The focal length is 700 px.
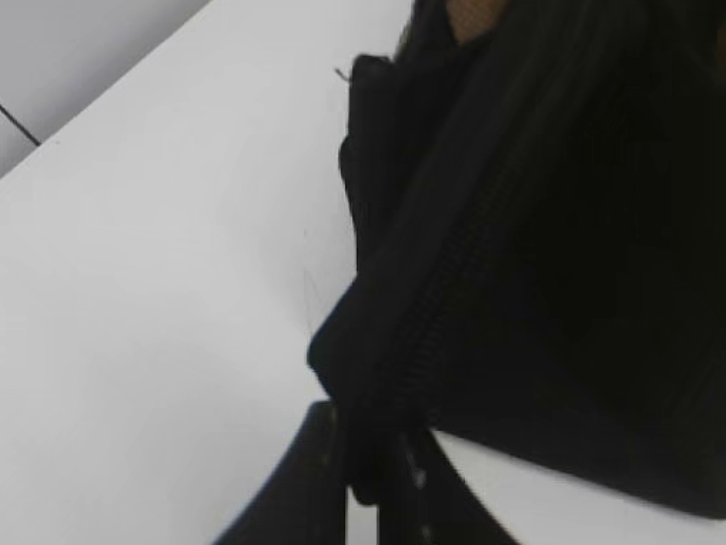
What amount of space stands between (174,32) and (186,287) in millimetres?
225

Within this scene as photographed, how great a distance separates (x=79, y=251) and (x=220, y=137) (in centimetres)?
10.9

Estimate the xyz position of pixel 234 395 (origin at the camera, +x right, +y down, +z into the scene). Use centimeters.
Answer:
(-6.4, 6.2, 35.0)

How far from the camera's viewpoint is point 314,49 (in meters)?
0.437

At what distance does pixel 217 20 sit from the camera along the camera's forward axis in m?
0.475

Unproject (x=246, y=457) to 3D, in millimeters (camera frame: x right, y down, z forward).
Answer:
(-56, 88, 334)

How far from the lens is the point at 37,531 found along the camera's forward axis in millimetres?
346

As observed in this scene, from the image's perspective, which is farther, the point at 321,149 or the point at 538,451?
the point at 321,149

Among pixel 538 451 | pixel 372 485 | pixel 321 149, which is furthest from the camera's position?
pixel 321 149

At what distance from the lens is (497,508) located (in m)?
0.296

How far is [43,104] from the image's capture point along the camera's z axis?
18.68 inches

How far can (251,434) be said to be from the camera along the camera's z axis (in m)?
0.338

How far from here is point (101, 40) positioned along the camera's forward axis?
0.478 meters

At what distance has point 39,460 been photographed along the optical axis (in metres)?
0.364

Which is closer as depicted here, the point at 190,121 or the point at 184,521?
the point at 184,521

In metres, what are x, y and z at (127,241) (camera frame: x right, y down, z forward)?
(-0.139, -0.018, 0.412)

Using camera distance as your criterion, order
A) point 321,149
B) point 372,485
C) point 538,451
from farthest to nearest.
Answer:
1. point 321,149
2. point 538,451
3. point 372,485

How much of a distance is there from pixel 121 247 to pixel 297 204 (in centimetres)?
11.0

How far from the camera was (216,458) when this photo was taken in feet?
1.108

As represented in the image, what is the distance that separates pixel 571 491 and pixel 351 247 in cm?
15.7

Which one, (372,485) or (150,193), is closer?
(372,485)

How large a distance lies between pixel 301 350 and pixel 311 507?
26.7 cm

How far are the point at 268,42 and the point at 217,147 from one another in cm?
8.2
